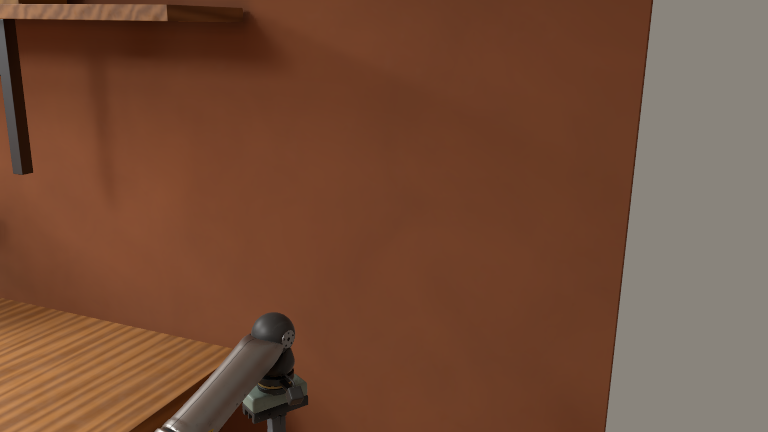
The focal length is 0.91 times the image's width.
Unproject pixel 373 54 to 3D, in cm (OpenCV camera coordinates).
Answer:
(-2.9, -44.1, 190.8)

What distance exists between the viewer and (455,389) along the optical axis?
2.060 metres

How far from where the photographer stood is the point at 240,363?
1160 mm

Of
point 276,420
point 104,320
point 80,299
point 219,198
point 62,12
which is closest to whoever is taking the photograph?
point 276,420

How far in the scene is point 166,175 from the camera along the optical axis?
7.503 feet

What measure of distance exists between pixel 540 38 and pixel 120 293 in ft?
5.553

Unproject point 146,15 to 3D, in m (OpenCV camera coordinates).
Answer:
(-0.592, -0.500, 1.743)

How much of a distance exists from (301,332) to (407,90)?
0.850 meters

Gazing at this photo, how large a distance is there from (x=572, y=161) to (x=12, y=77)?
1.593m

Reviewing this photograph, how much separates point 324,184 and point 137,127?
696 millimetres

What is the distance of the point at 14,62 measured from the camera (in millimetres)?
2021

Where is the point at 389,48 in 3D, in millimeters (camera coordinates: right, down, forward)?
(15, -452, 1886)

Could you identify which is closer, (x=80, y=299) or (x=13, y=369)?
(x=13, y=369)

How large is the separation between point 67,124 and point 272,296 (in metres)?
0.941

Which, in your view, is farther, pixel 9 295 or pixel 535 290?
pixel 9 295

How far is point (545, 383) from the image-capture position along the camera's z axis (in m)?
1.944

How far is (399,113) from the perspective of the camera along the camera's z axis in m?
1.920

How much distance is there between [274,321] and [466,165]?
84.6 cm

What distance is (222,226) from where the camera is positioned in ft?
7.376

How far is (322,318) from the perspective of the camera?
218.3 cm

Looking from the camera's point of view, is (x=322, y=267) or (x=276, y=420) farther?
(x=322, y=267)

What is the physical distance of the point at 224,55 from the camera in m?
2.092

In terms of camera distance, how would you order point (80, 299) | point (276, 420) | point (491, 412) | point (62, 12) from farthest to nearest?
1. point (80, 299)
2. point (491, 412)
3. point (62, 12)
4. point (276, 420)
